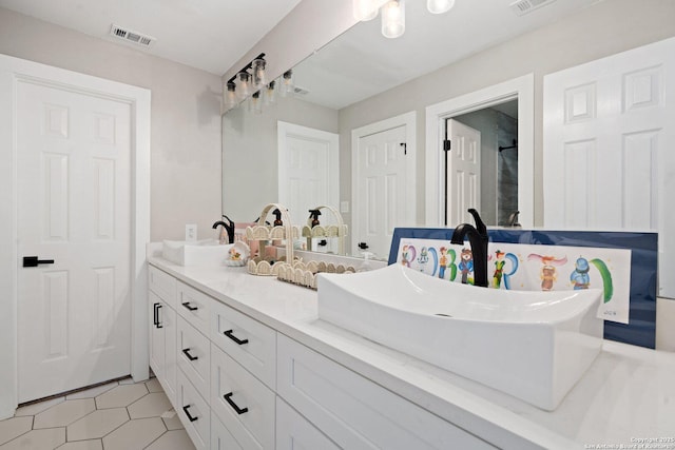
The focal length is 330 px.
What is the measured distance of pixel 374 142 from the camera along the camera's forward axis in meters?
1.46

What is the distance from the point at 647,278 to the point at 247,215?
2.12 meters

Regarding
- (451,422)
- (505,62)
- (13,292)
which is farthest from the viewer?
(13,292)

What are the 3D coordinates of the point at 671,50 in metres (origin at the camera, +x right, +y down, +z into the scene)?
(0.75, -0.39, 0.74)

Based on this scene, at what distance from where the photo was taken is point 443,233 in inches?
43.8

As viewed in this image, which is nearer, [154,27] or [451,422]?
[451,422]

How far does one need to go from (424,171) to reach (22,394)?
8.58 feet

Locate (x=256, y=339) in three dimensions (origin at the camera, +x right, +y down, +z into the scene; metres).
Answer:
(-0.24, 0.35, 1.00)

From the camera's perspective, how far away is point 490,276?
956mm

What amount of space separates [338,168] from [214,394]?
1.11 m

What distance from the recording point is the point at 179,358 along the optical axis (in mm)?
1668

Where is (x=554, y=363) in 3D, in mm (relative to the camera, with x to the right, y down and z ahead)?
(311, 198, 475)

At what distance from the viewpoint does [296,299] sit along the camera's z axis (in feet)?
3.75

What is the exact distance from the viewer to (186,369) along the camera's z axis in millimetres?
1568

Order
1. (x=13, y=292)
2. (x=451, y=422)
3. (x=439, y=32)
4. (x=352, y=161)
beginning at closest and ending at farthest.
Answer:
(x=451, y=422), (x=439, y=32), (x=352, y=161), (x=13, y=292)

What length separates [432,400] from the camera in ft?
1.69

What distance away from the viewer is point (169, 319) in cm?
184

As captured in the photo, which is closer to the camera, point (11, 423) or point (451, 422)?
point (451, 422)

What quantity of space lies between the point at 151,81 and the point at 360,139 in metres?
1.77

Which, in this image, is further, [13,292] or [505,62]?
[13,292]

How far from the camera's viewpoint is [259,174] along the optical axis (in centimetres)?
226

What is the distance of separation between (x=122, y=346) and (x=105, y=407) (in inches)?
16.4

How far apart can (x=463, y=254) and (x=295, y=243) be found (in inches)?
43.6
